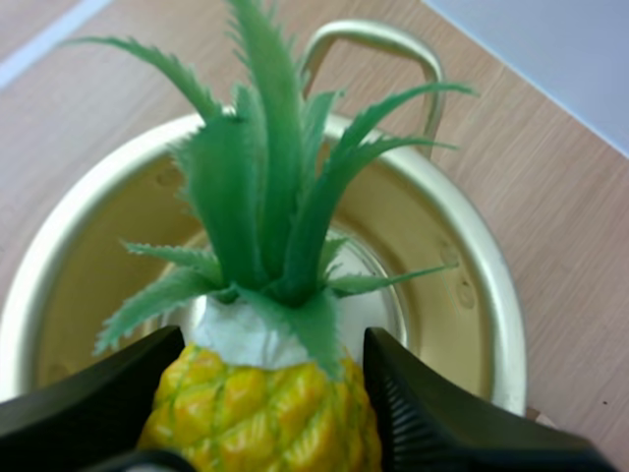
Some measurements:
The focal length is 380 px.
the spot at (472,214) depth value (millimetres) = 127
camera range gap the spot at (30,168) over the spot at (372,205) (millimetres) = 45
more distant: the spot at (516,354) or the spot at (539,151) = spot at (539,151)
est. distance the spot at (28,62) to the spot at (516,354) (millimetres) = 286
